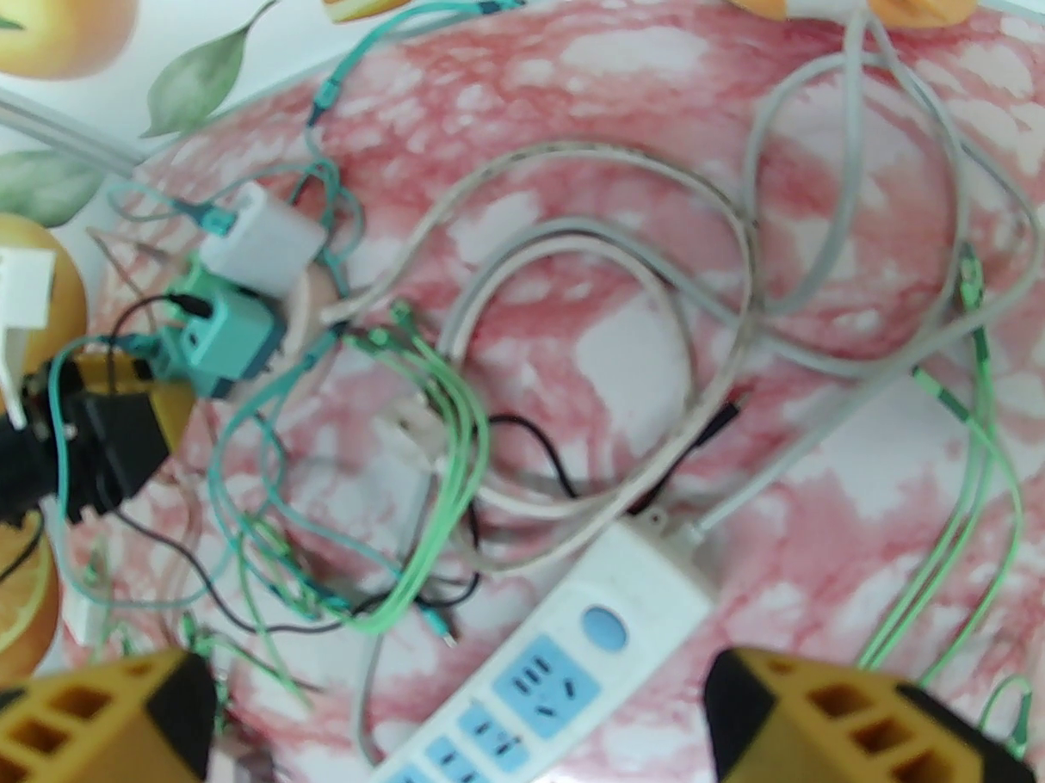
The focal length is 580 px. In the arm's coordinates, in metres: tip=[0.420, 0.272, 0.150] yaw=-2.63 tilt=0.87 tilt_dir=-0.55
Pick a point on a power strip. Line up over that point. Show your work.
Power strip: at (633, 598)
Spot straight below the gripper: (631, 624)
Error right in the image ≈ 0.001 m
Error up in the image ≈ 0.010 m
Image right, in the arm's axes = (cos(yaw), sin(yaw)) = (cos(-2.63), sin(-2.63)) = (-0.872, -0.490)
Image up, in the arm's axes = (-sin(yaw), cos(yaw)) = (0.490, -0.872)
Move = error right · image right + error up · image up = 0.001 · (-0.872, -0.490) + 0.010 · (0.490, -0.872) = (0.004, -0.009) m
Target = tip + move = (0.420, 0.272) + (0.004, -0.009) = (0.424, 0.263) m
Length of the move = √(0.004² + (-0.009)²) = 0.010 m
Lined up before the move (within 0.02 m)? 0.010 < 0.02, so yes
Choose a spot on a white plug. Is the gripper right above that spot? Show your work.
White plug: at (266, 252)
Spot straight below the gripper: (631, 624)
Error right in the image ≈ -0.163 m
Error up in the image ≈ 0.179 m
Image right, in the arm's axes = (cos(yaw), sin(yaw)) = (cos(-2.63), sin(-2.63)) = (-0.872, -0.490)
Image up, in the arm's axes = (-sin(yaw), cos(yaw)) = (0.490, -0.872)
Move = error right · image right + error up · image up = -0.163 · (-0.872, -0.490) + 0.179 · (0.490, -0.872) = (0.230, -0.076) m
Target = tip + move = (0.420, 0.272) + (0.230, -0.076) = (0.650, 0.196) m
Length of the move = √(0.230² + (-0.076)²) = 0.242 m
Lined up (within 0.02 m)? 0.242 ≥ 0.02, so no
